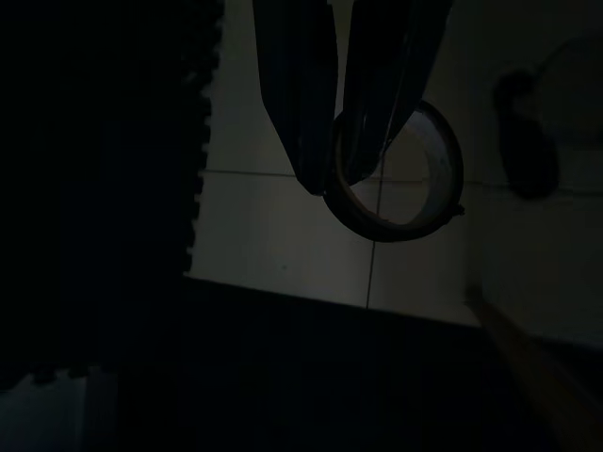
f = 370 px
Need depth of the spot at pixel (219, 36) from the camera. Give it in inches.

approximately 33.2 inches

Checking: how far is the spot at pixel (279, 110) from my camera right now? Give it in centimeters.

approximately 7.6 centimeters

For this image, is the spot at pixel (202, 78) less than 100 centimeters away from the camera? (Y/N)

Y

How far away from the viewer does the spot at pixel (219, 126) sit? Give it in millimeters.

approximately 838 millimeters

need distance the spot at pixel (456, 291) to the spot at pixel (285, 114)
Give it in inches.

approximately 25.3 inches

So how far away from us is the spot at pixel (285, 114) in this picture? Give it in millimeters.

approximately 75 millimeters

